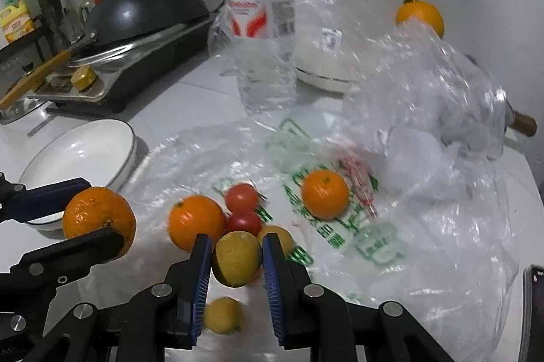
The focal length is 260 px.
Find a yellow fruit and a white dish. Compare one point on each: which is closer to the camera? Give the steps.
Yellow fruit: at (235, 262), depth ≈ 10.9 cm
White dish: at (96, 151), depth ≈ 31.5 cm
Depths: 10.9 < 31.5
Closer to the camera: yellow fruit
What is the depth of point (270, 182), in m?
0.242
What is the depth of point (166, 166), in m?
0.222
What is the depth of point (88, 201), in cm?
12.5
